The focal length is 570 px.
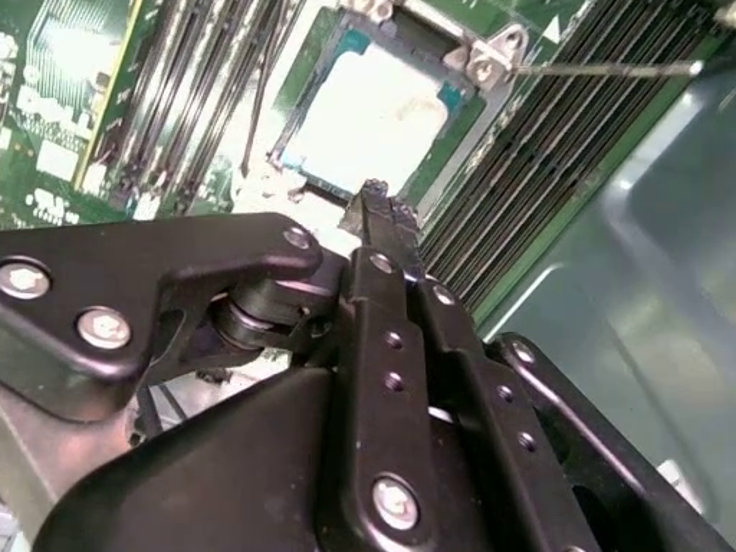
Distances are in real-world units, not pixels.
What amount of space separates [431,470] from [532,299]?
0.177 meters

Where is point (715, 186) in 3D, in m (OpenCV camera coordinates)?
(0.107, -0.028, 0.181)

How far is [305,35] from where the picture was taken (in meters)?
0.184

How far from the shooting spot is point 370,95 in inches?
7.47

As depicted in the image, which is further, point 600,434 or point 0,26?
point 0,26

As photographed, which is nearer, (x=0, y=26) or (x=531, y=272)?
(x=0, y=26)

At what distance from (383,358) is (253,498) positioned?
0.101 feet

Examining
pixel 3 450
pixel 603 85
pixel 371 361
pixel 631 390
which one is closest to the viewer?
pixel 3 450

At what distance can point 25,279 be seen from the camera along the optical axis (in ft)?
0.220

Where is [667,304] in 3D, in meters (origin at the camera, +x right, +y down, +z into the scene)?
(0.090, 0.008, 0.177)

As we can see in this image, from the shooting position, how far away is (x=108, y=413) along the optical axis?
0.225ft

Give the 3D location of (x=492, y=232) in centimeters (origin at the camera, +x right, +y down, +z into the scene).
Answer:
(4.9, -1.7, 22.9)

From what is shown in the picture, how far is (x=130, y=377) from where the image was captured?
0.067 m

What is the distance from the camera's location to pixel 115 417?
71mm

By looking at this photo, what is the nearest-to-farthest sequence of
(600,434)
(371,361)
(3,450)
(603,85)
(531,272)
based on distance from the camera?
(3,450), (371,361), (600,434), (603,85), (531,272)

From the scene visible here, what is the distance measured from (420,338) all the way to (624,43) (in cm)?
14.8

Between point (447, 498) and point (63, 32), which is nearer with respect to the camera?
point (447, 498)

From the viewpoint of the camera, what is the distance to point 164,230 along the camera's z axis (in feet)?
0.303

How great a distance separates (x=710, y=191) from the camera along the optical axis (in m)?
0.181

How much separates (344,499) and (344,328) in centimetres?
3.9

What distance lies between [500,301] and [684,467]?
0.355 ft

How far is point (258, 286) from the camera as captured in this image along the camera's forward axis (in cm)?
10.4

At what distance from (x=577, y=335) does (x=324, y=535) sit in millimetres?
163
